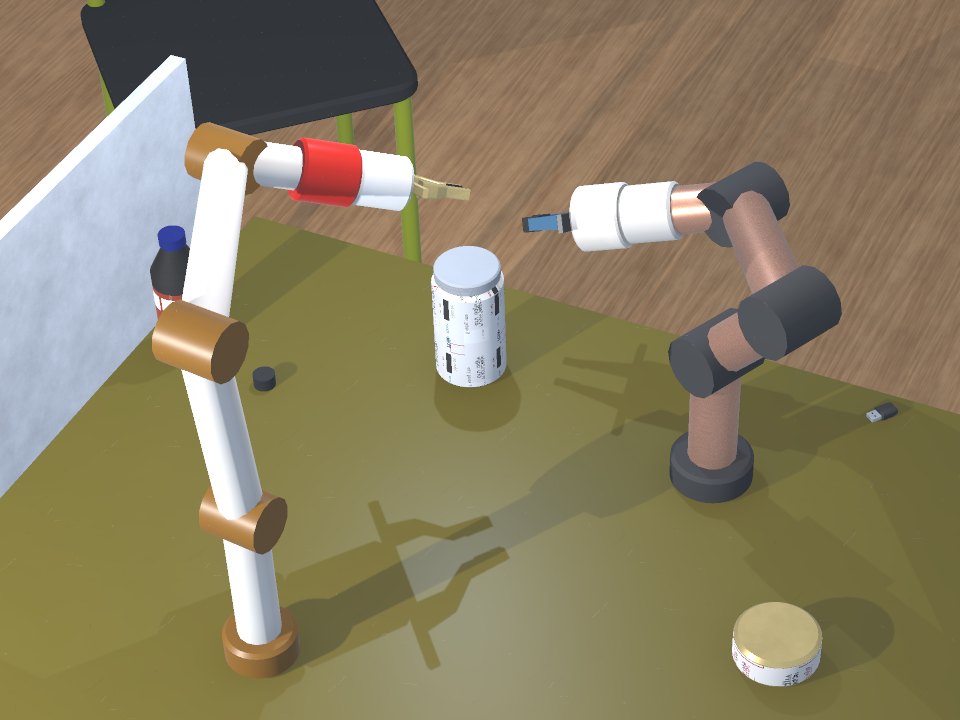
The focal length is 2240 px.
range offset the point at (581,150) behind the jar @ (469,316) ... 1.54 m
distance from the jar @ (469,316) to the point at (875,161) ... 1.67 m
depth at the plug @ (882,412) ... 2.42 m
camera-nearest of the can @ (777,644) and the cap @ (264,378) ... The can
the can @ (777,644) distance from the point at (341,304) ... 0.72 m
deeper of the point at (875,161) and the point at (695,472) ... The point at (875,161)
